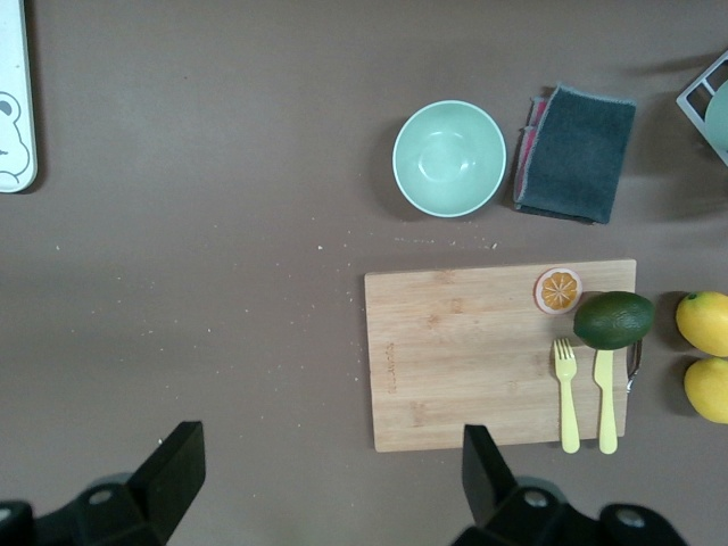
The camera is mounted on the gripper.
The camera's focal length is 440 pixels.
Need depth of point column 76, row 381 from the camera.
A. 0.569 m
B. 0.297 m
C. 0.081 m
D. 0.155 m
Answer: A. 0.569 m
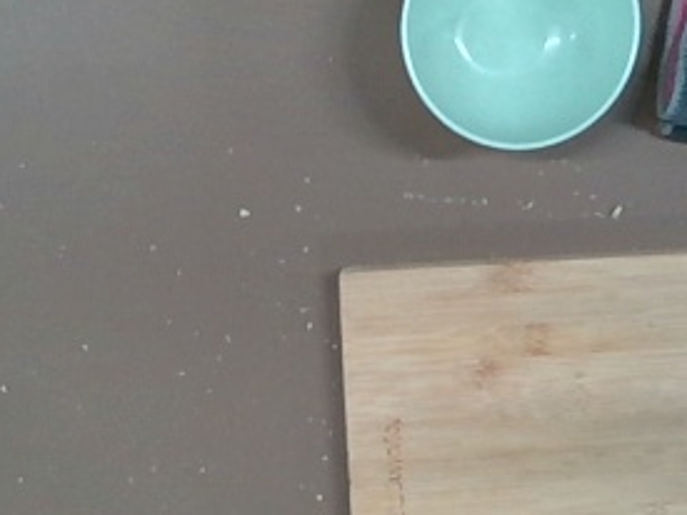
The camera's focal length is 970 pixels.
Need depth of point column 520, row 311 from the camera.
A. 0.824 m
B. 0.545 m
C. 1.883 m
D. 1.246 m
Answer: B. 0.545 m
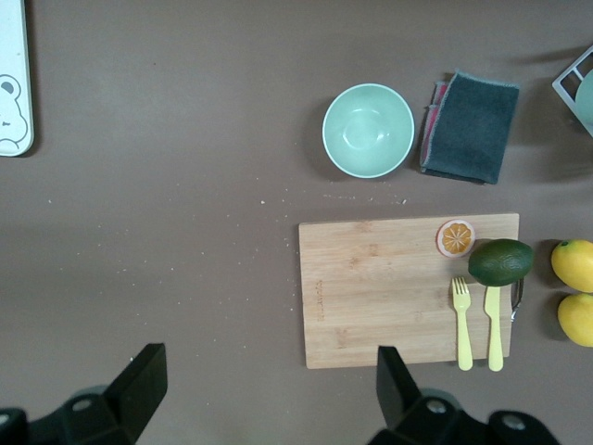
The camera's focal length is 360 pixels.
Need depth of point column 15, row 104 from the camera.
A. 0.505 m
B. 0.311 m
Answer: A. 0.505 m
